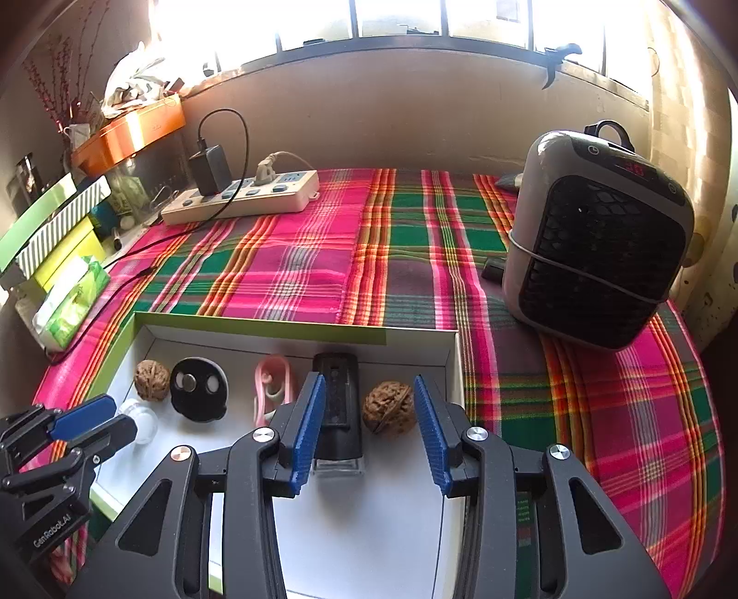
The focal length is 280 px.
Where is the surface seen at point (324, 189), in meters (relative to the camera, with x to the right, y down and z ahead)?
(-0.058, -0.163, 0.359)

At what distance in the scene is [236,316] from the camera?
0.21 m

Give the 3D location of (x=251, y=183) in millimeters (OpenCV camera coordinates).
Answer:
(-163, -177, 348)

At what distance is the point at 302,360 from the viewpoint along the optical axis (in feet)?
0.57

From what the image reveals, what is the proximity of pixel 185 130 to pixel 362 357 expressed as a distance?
60.6 centimetres

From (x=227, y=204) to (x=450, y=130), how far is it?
0.36 m

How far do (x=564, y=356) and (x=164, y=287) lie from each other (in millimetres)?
370

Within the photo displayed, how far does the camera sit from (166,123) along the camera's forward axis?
34.7 centimetres

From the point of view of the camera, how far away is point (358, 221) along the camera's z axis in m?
0.29

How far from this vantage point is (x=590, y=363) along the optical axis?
0.15 metres

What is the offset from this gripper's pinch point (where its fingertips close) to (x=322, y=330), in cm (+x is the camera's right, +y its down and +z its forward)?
(-2.5, -2.5, 2.5)

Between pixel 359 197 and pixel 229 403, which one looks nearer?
pixel 229 403

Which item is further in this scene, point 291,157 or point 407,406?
point 291,157

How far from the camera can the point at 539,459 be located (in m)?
0.07

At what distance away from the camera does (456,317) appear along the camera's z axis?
0.19 m

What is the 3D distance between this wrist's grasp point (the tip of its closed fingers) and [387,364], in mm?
42

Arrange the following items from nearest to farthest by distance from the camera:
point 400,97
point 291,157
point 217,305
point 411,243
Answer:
point 217,305 < point 411,243 < point 400,97 < point 291,157

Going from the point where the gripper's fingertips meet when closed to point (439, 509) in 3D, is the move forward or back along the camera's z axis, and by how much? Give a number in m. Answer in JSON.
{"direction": "back", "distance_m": 0.018}

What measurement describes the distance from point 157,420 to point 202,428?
1.60 inches

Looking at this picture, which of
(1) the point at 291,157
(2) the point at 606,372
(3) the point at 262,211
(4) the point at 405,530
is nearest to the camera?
(4) the point at 405,530

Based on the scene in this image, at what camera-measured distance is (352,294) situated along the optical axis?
0.22 meters

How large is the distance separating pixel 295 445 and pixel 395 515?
80 mm

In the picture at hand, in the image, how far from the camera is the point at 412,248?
252 mm

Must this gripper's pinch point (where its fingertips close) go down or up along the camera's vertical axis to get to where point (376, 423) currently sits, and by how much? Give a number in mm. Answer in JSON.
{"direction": "down", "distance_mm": 18}

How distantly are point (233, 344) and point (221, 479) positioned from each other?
0.420 ft

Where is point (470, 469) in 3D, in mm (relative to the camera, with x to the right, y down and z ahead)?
(29, 46, 68)

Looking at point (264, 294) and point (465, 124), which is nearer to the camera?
point (264, 294)
